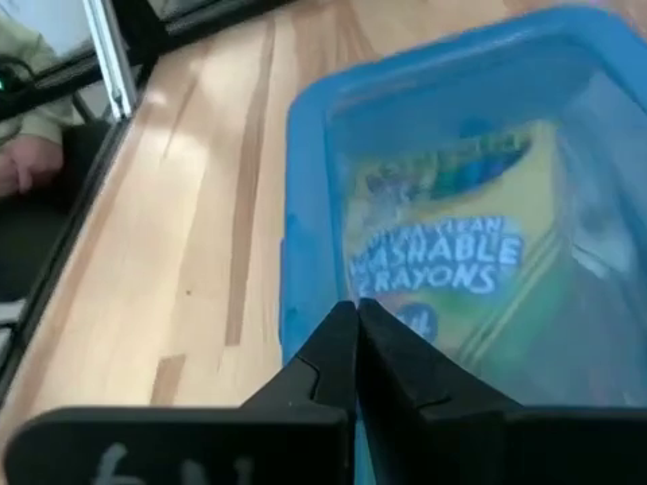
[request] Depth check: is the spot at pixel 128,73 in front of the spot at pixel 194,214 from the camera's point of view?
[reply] no
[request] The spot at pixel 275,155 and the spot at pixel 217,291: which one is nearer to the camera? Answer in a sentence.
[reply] Comparing the spot at pixel 275,155 and the spot at pixel 217,291, the smaller distance from the camera belongs to the spot at pixel 217,291.
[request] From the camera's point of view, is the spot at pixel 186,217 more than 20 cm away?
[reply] yes
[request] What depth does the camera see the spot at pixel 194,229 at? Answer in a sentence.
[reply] In this image, the depth of the spot at pixel 194,229 is roughly 26.8 cm.
